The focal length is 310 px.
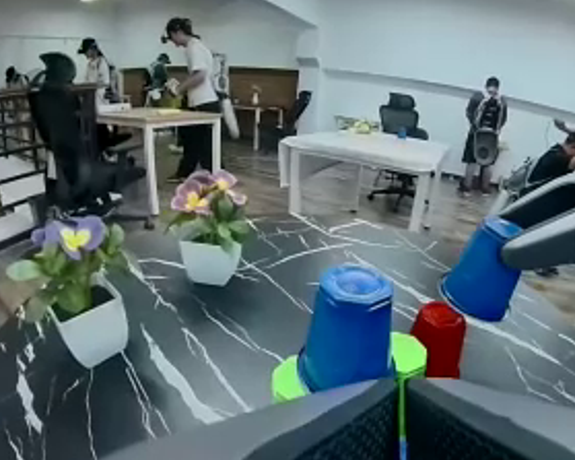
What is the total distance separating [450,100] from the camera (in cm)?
384.5

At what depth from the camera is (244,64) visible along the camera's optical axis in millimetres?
5090

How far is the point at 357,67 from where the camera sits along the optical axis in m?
4.453

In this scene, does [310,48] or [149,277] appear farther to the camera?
[310,48]

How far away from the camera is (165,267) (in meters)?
0.503

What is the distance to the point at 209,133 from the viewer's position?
3.102 m

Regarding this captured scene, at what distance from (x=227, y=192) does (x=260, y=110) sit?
5308mm

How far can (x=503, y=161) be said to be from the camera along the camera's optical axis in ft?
12.039

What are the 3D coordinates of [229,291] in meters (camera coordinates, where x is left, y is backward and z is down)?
(0.082, -0.449, 0.085)

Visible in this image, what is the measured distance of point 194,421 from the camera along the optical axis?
0.862ft

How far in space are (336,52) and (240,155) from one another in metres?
2.212

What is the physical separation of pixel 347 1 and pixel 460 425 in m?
5.512

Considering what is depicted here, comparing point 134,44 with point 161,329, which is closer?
point 161,329

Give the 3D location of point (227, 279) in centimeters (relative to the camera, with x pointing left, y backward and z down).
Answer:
(8.7, -46.3, 7.0)

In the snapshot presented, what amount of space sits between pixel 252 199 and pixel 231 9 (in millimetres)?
3695

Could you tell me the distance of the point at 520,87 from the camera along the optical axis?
3243mm

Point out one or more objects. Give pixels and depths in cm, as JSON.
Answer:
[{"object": "red cup", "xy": [435, 337], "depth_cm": 26.0}, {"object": "upside-down blue cup", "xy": [347, 329], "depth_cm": 17.7}]

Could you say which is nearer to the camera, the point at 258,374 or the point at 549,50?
the point at 258,374
